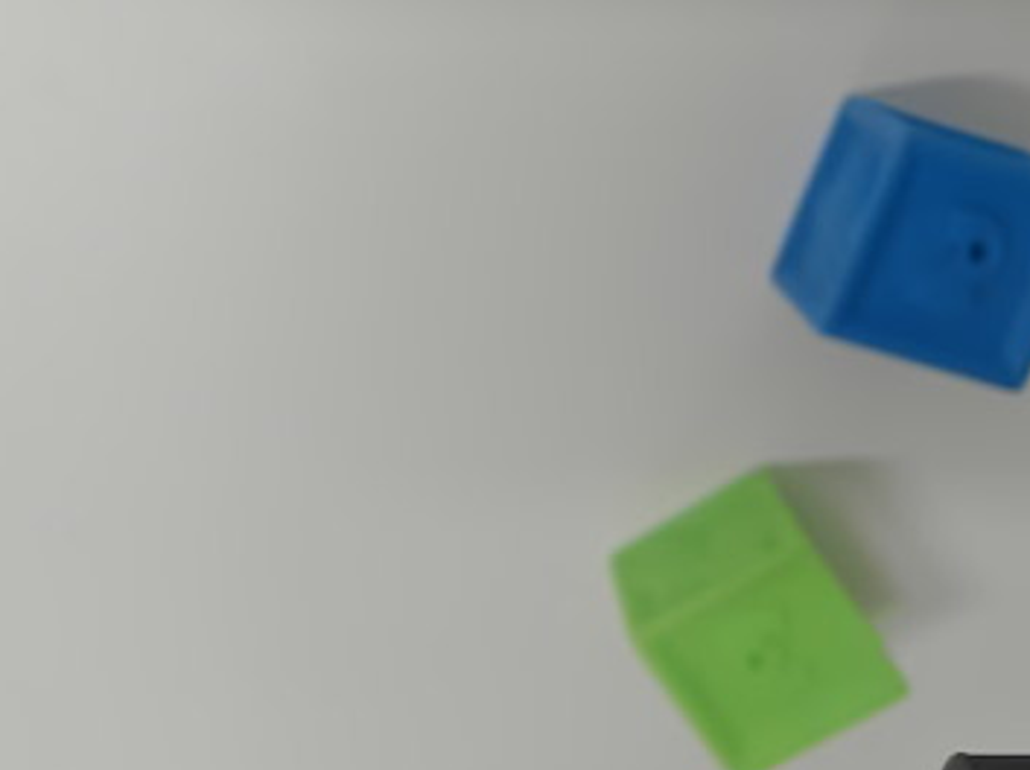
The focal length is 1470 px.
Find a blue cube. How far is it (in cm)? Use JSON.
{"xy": [941, 237], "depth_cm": 36.3}
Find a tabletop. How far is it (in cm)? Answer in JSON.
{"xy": [65, 217], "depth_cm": 42.1}
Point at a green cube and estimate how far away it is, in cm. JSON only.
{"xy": [757, 625], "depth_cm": 39.9}
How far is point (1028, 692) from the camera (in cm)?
45.5
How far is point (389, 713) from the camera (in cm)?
46.6
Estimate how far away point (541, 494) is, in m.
0.441
